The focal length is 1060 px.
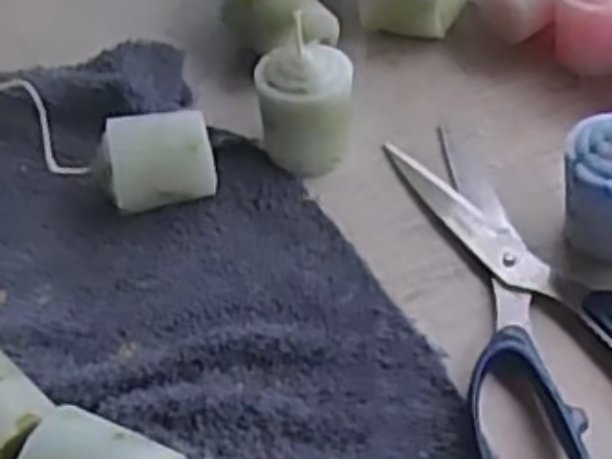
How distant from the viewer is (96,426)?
0.32m

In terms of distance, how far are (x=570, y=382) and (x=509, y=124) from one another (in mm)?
129

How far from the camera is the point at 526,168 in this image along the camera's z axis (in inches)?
16.69

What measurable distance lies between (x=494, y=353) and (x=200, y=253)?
4.72 inches

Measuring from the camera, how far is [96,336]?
38.7cm

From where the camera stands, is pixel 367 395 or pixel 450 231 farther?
pixel 450 231

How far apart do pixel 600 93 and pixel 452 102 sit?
0.06 metres

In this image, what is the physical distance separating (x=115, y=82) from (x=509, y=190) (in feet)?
0.57

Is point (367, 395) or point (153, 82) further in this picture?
point (153, 82)

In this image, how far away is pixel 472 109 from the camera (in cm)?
45.3

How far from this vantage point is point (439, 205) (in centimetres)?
41.5

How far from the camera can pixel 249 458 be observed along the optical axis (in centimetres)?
35.0

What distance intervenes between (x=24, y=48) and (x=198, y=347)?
0.660ft

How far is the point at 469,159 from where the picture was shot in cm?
43.1

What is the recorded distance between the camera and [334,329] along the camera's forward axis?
379 mm

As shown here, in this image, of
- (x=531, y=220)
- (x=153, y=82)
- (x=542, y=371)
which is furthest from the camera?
(x=153, y=82)

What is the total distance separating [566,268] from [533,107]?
0.298 feet

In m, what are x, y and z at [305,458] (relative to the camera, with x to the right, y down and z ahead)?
(0.000, 0.073, 0.346)

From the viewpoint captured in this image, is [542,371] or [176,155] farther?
[176,155]

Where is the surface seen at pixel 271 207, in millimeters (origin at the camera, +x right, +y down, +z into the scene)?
(-14, -9, 422)

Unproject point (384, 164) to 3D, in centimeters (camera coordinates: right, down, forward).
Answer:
(3.2, -2.7, 43.4)

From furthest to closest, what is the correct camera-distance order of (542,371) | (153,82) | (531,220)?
1. (153,82)
2. (531,220)
3. (542,371)

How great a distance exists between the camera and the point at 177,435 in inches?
14.04
